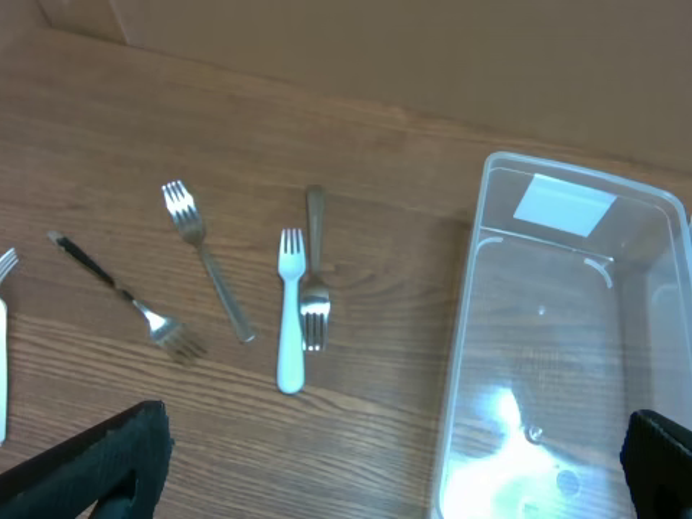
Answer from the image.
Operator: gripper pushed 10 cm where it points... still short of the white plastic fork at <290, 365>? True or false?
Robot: True
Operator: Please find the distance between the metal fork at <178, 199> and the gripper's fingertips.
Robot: 43.6 cm
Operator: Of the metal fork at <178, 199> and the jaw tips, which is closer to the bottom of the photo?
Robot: The jaw tips
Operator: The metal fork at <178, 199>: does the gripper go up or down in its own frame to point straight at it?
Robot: Down
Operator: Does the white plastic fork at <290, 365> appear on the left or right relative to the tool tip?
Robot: Left
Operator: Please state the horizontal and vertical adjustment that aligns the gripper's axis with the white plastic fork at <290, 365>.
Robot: 9.1 cm left / 17.8 cm down
